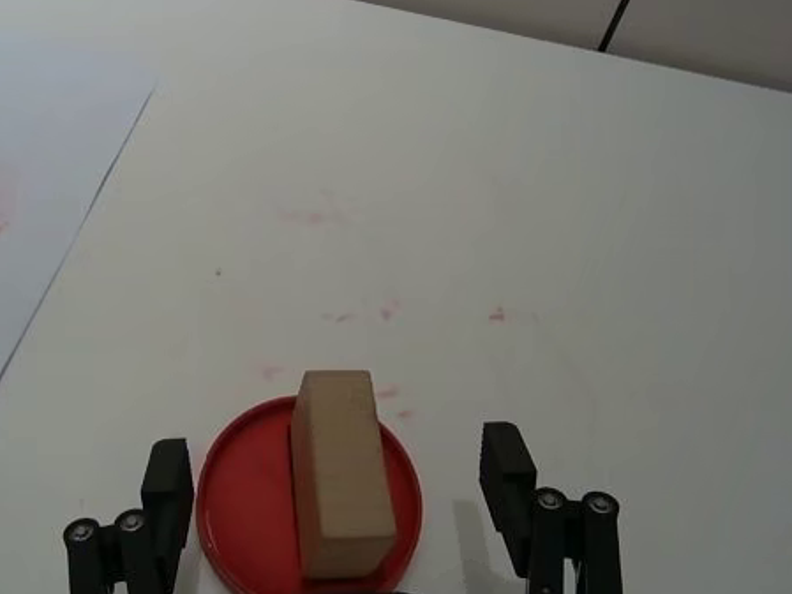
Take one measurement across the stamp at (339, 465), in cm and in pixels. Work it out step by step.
True size ≈ 5.7 cm
Opposite edges: (330, 370), (351, 577)
Apparent size = sqrt((351 - 330)^2 + (577 - 370)^2) = 208 px
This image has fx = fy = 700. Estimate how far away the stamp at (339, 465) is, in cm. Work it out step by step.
Depth = focal length * true size / apparent size = 700 * 5.7 / 208 = 19.2 cm
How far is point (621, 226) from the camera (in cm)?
31.9
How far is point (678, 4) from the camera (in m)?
0.42
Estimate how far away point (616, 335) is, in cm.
28.2
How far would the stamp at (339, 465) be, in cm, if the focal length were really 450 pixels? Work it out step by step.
Depth = focal length * true size / apparent size = 450 * 5.7 / 208 = 12.3 cm
